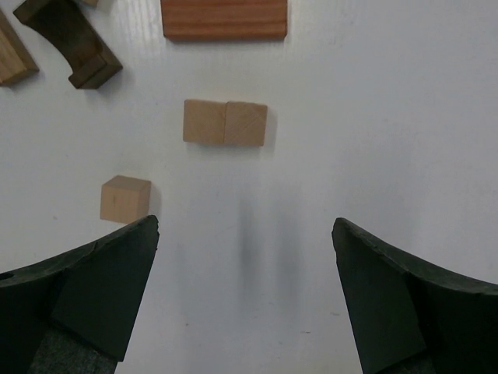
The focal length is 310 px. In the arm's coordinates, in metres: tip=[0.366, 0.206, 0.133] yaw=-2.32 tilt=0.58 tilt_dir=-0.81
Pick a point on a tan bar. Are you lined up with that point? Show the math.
Tan bar: pixel (221, 121)
Going straight down, the gripper lands at: (244, 166)
Offset right in the picture ≈ -0.016 m
Offset up in the picture ≈ 0.041 m
Picture right, in the arm's axes = (cos(yaw), sin(yaw)) = (cos(-2.32), sin(-2.32)) = (-0.681, -0.732)
Picture up, in the arm's axes = (-sin(yaw), cos(yaw)) = (0.732, -0.681)
Move = offset right × picture right + offset up × picture up = -0.016 × (-0.681, -0.732) + 0.041 × (0.732, -0.681) = (0.041, -0.016) m
Target = tip + move = (0.366, 0.206) + (0.041, -0.016) = (0.407, 0.190) m
Length of the move = √(0.041² + (-0.016)²) = 0.044 m
Lined up (within 0.02 m)? 0.044 ≥ 0.02, so no
